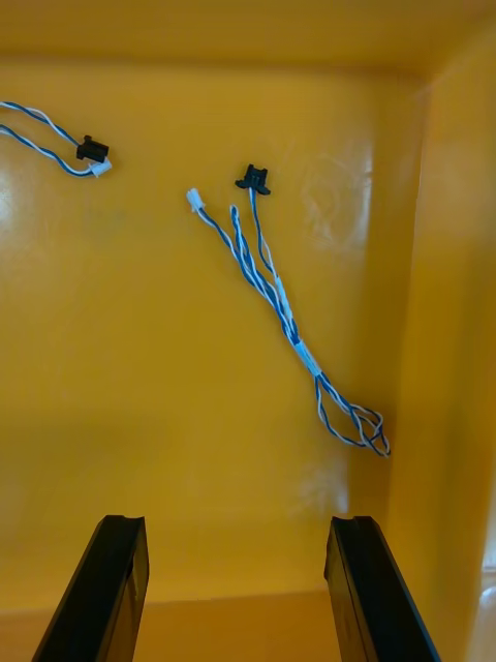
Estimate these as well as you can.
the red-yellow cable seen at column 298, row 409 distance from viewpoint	Not in the image
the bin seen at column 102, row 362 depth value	19 centimetres
